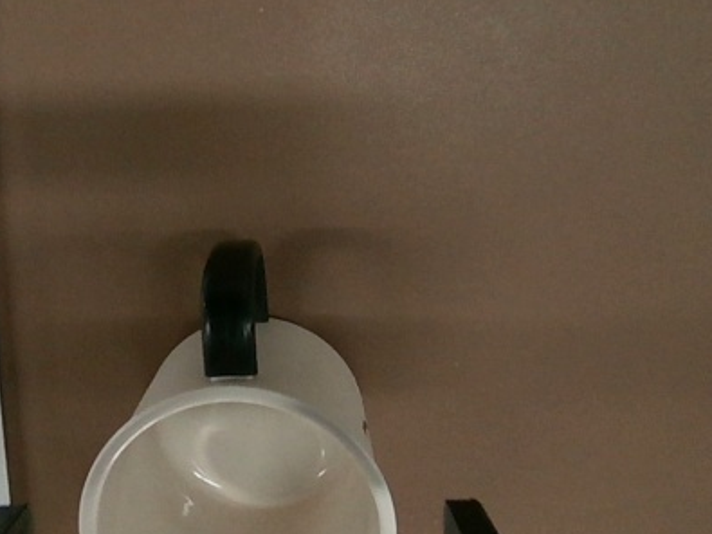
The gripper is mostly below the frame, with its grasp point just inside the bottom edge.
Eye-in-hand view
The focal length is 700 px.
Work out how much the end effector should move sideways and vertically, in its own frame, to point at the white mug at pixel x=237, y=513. 0.4 inches left, then 2.4 inches down
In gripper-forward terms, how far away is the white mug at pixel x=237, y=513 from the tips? approx. 4.7 inches
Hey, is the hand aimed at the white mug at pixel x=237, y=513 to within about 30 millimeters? no
